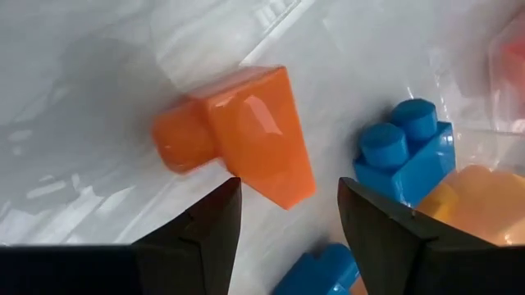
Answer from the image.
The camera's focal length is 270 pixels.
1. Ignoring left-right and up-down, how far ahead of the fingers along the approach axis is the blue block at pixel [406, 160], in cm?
5.6 centimeters more.
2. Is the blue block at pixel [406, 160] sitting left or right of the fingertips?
Hmm, right.
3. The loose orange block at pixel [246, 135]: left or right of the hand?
That's left.
